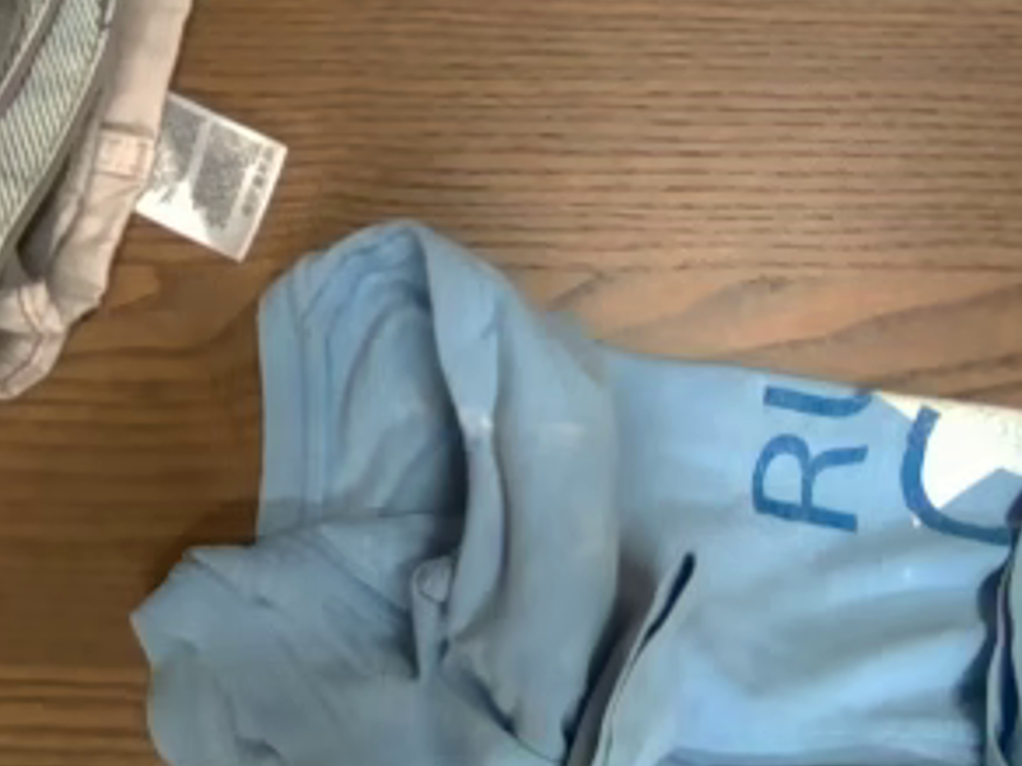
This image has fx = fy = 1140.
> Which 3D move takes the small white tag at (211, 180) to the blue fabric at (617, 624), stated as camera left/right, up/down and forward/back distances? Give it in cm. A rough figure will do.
right 11 centimetres / down 13 centimetres / back 4 centimetres
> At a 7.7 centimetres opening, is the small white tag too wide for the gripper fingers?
no
